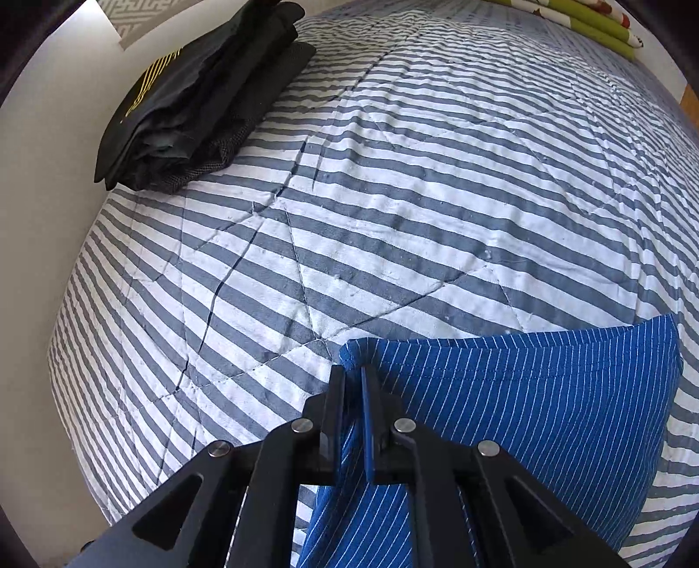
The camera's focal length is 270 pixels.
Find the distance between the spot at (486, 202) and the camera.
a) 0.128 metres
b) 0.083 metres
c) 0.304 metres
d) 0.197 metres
a)
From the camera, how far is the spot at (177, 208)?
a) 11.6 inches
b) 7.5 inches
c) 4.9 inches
b)
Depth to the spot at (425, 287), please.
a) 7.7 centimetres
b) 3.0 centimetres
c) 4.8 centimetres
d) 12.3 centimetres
d)
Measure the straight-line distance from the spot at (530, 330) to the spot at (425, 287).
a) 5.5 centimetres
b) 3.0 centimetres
a)
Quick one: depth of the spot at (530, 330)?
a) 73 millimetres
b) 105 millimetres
b)
